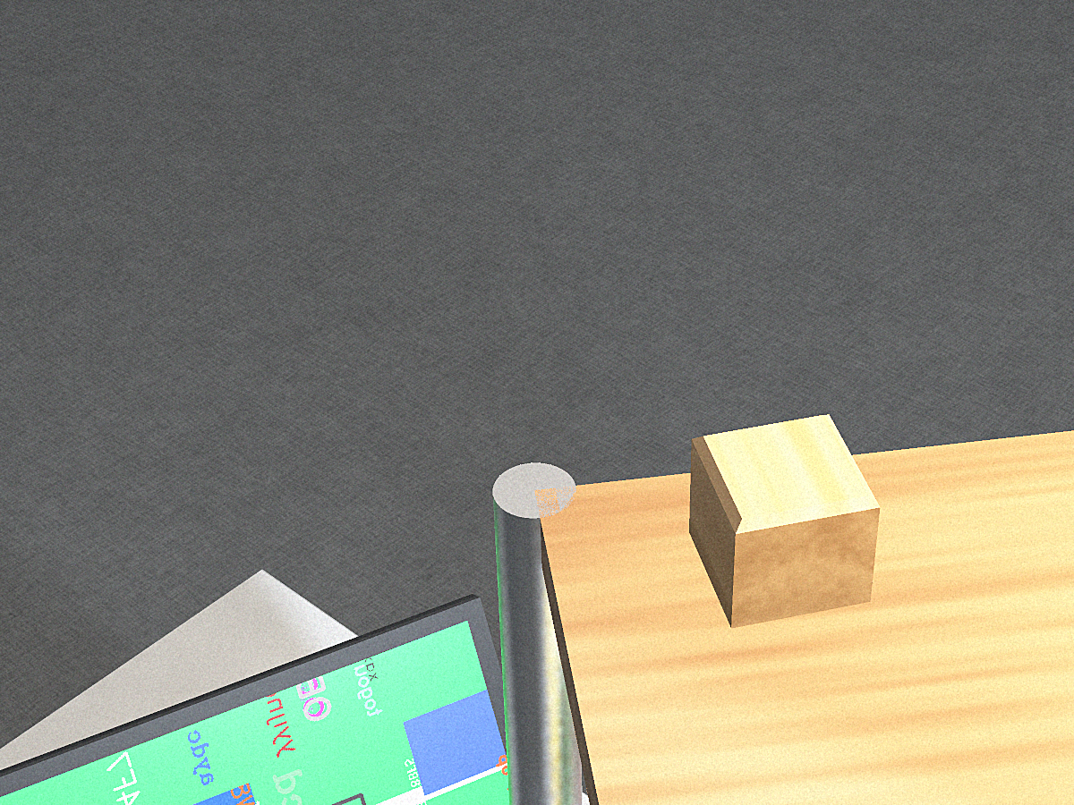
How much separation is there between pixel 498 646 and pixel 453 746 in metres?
1.151

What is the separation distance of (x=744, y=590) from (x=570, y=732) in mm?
77

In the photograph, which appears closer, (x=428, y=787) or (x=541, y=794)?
(x=541, y=794)

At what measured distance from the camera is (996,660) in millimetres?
326

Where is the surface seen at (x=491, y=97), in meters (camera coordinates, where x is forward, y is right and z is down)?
(2.928, -0.063, -0.426)

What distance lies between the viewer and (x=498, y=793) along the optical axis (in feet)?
3.158

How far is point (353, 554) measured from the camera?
87.05 inches

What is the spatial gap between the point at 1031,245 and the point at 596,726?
2391 millimetres

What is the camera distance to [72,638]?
2.125m

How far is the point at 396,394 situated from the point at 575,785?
2.025 meters

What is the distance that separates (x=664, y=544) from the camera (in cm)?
34.8

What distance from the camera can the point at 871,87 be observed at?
2.923 m

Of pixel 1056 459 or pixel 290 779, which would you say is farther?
pixel 290 779

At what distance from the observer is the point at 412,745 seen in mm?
945

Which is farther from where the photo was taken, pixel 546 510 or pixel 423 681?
pixel 423 681

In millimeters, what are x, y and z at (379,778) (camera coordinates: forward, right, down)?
(940, -71, 169)

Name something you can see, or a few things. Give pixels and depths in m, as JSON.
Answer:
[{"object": "cube", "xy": [782, 520], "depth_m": 0.319}]

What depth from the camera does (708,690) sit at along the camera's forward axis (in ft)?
1.058
